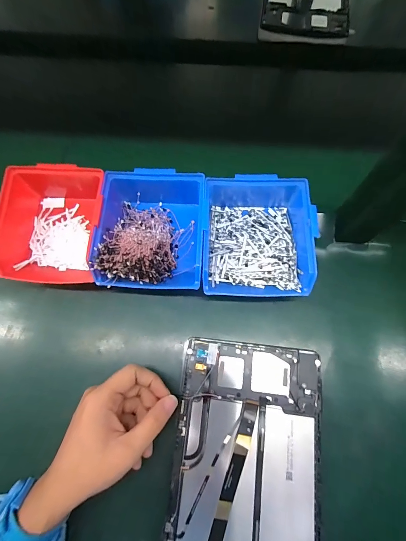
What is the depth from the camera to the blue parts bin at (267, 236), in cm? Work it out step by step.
Opposite edges: (260, 174), (260, 297)
Actual span across the line of sight ≈ 14.9 cm
Span in pixels = 297 − 174 = 123 px
Focal length ≈ 280 px
Distance from the camera = focal length × actual span ÷ span in pixels = 280 × 14.9 ÷ 123 = 33.9 cm
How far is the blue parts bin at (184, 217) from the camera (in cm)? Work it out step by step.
Opposite edges: (147, 169), (147, 289)
Actual span across the line of sight ≈ 14.6 cm
Span in pixels = 289 − 169 = 120 px
Distance from the camera = focal length × actual span ÷ span in pixels = 280 × 14.6 ÷ 120 = 34.1 cm
